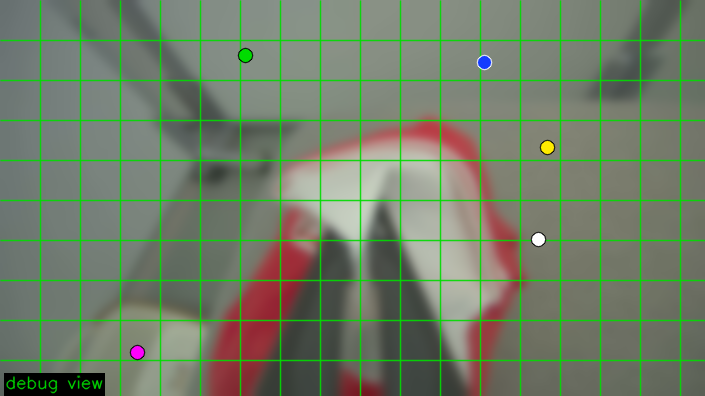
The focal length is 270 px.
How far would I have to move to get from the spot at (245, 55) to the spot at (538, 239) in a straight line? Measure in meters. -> Straight line: 0.685 m.
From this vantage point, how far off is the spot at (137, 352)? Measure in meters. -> The depth is 0.575 m.
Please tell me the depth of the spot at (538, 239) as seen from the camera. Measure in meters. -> Depth: 0.209 m.
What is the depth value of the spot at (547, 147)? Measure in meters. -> About 0.257 m from the camera.
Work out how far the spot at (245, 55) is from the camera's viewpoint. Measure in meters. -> It's 0.632 m away.
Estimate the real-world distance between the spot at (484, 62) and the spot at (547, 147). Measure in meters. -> Around 0.355 m.
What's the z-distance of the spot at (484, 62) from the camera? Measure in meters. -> Roughly 0.530 m.
